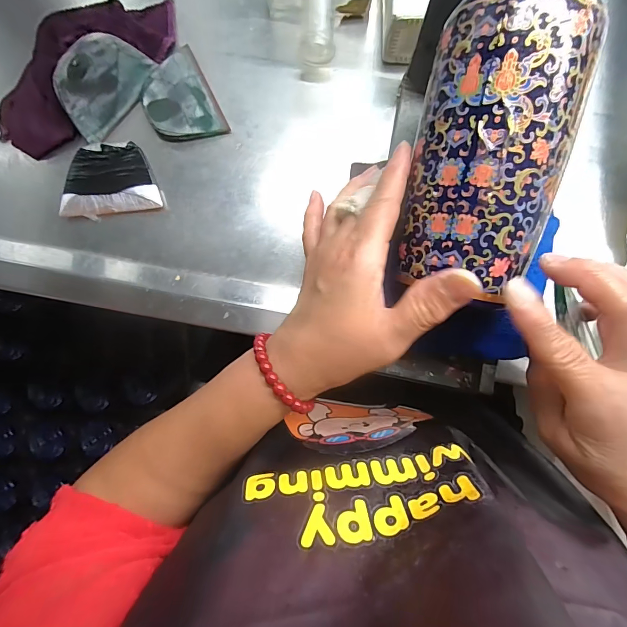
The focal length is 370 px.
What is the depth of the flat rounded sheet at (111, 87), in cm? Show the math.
Endpoints: (144, 54), (77, 130)
Physical span ≈ 8.6 cm
Span in pixels = √((144 - 77)² + (130 - 54)²) = 101 px
Depth = focal length · physical span / span in pixels = 370 · 8.6 / 101 = 31.5 cm
